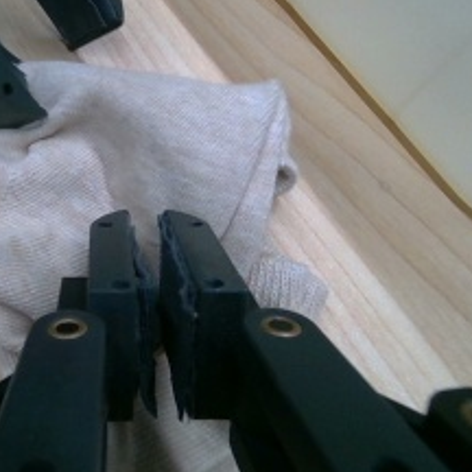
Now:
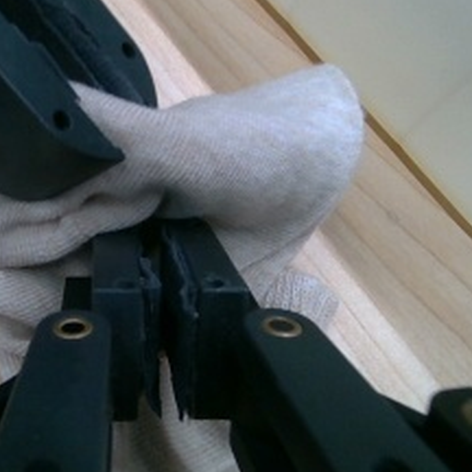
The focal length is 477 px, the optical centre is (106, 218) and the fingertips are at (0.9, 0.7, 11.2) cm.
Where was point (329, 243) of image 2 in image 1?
[324, 208]
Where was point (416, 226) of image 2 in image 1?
[405, 194]
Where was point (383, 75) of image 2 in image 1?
[379, 54]
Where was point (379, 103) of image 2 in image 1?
[375, 83]
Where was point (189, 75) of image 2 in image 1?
[193, 50]
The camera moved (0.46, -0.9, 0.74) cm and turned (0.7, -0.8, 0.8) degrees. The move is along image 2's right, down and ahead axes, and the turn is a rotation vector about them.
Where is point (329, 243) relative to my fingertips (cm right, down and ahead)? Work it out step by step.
Match in image 1: (324, 208)
Lens distortion: small
Without the rotation = (324, 208) rotated by (-0.7, 0.8, -0.8) degrees = (332, 211)
Parallax in y = 211 - 243 = -32 px
Pixels from centre = 211 - 218 = -7 px
Depth = (focal length × move down - pixels from centre × move ahead) / parallax = (477 × (-0.9) - (-7) × 0.74) / (-32) = (-429.3 - (-5.18)) / (-32) = -424.12 / (-32) = 13.3 cm
Right of the camera = (x - centre x) × depth / focal length = (329 - 106) × 13.3 / 477 = 6.2 cm
Down from the camera = (y - centre y) × depth / focal length = (243 - 218) × 13.3 / 477 = 0.7 cm
Offset = (right, down, depth) - fingertips = (6.2, 0.7, 13.3) - (0.9, 0.7, 11.2) = (5.3, 0.0, 2.1) cm
Would closing now pinch that exact spot? no
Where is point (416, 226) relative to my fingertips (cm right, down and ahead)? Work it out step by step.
Match in image 1: (405, 194)
Lens distortion: small
Without the rotation = (405, 194) rotated by (-0.7, 0.8, -0.8) degrees = (414, 195)
Parallax in y = 195 - 226 = -31 px
Pixels from centre = 195 - 218 = -23 px
Depth = (focal length × move down - pixels from centre × move ahead) / parallax = (477 × (-0.9) - (-23) × 0.74) / (-31) = (-429.3 - (-17.02)) / (-31) = -412.28 / (-31) = 13.3 cm
Right of the camera = (x - centre x) × depth / focal length = (416 - 106) × 13.3 / 477 = 8.6 cm
Down from the camera = (y - centre y) × depth / focal length = (226 - 218) × 13.3 / 477 = 0.2 cm
Offset = (right, down, depth) - fingertips = (8.6, 0.2, 13.3) - (0.9, 0.7, 11.2) = (7.7, -0.5, 2.1) cm
Would closing now pinch that exact spot? no
